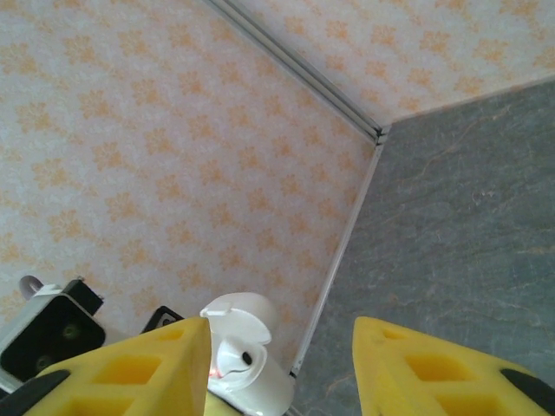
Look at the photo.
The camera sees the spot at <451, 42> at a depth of 60.6 centimetres.
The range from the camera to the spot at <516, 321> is 45.2 centimetres.
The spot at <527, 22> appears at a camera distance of 52.0 centimetres.
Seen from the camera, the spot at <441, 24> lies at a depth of 58.2 centimetres.
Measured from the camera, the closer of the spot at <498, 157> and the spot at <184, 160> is the spot at <498, 157>.
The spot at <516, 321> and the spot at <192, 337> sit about 52.1 centimetres from each other.
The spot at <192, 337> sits 7.7 centimetres from the camera.
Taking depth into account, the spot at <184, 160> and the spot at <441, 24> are 53.7 centimetres apart.
